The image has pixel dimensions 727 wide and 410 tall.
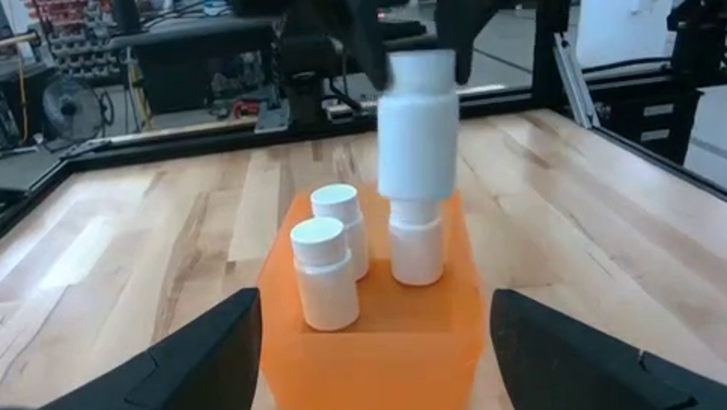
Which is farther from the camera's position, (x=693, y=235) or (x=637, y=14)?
(x=637, y=14)

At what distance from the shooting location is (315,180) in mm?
573

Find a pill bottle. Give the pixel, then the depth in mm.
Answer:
(419, 140), 226 mm

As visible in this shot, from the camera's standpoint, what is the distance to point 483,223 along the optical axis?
17.62 inches

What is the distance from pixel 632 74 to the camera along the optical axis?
80.4 cm

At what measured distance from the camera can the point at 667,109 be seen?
0.798 m

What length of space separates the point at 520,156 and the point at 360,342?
40.9 cm

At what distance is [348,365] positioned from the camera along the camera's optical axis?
249 millimetres

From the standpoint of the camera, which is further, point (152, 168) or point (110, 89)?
point (110, 89)

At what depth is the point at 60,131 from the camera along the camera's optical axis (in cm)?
306.3

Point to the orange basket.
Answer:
(374,344)

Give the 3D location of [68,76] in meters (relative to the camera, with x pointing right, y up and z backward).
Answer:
(-1.886, 0.823, -3.015)

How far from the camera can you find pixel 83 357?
0.328m

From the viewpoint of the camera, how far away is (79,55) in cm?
304.7

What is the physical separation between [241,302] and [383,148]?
0.154 metres

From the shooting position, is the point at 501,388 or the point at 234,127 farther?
the point at 234,127

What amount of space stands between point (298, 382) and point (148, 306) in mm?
178

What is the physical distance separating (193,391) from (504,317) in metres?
0.063

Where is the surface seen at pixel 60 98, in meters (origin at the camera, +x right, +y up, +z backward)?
(-1.925, 0.676, -2.994)
